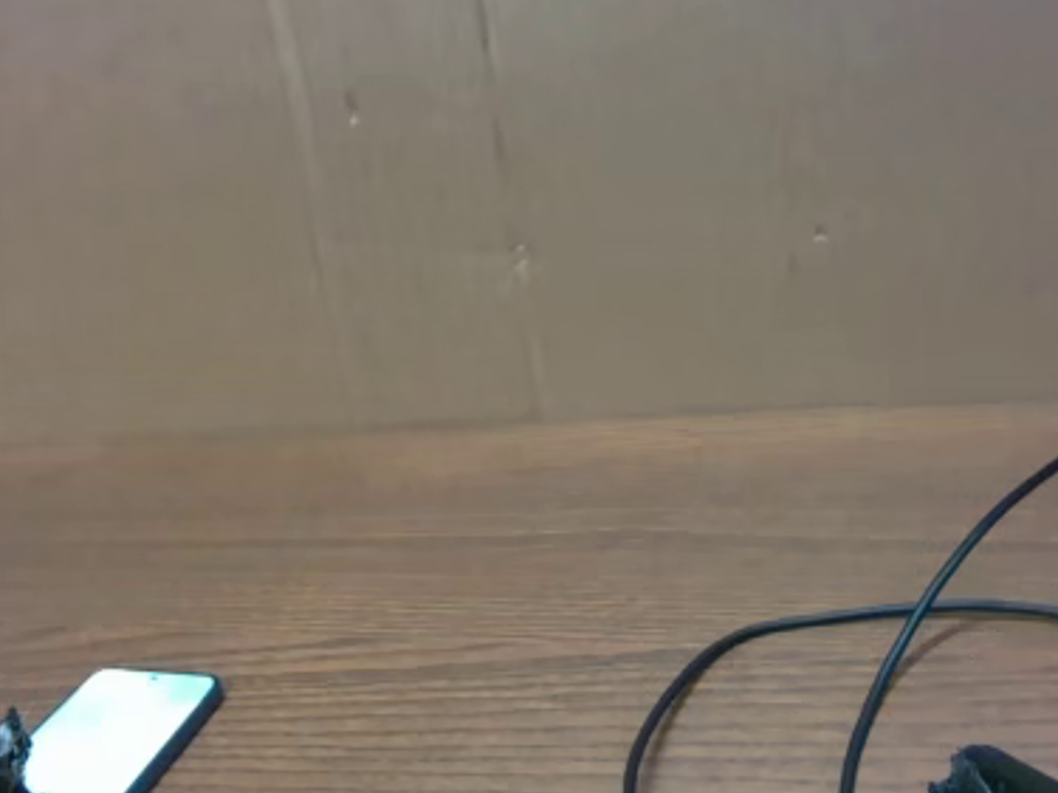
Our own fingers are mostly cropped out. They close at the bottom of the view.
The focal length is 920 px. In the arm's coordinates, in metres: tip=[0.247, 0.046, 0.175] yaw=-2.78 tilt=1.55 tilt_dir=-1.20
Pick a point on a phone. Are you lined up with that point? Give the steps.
Phone: pixel (108, 740)
Spot straight below the gripper: below the image
Gap right in the image ≈ -0.202 m
Gap up in the image ≈ 0.231 m
Image right, in the arm's axes = (cos(yaw), sin(yaw)) = (cos(-2.78), sin(-2.78)) = (-0.935, -0.354)
Image up, in the arm's axes = (-sin(yaw), cos(yaw)) = (0.354, -0.935)
Move = gap right × image right + gap up × image up = -0.202 × (-0.935, -0.354) + 0.231 × (0.354, -0.935) = (0.271, -0.144) m
Goal = tip + move = (0.247, 0.046) + (0.271, -0.144) = (0.518, -0.098) m
Distance to move = √(0.271² + (-0.144)²) = 0.307 m
Lined up (within 0.02 m)? 0.307 ≥ 0.02, so no
